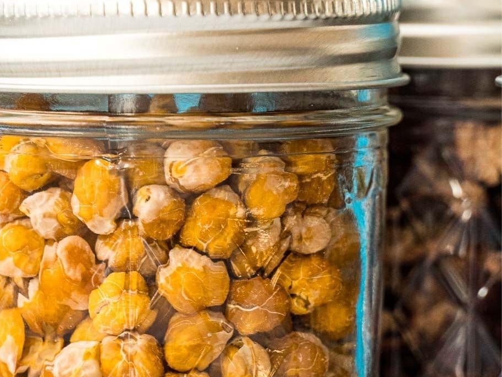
[request] What's the straight distance from the chickpea at column 98, row 195 over to the silver metal lid at column 165, row 39?
[reply] 0.026 m
[request] Can you estimate how wide the chickpea at column 98, row 195 actually is?
[reply] 0.008 m
[request] How far does the chickpea at column 98, row 195 lie from the point of view of this shot?
[reply] 0.309 m
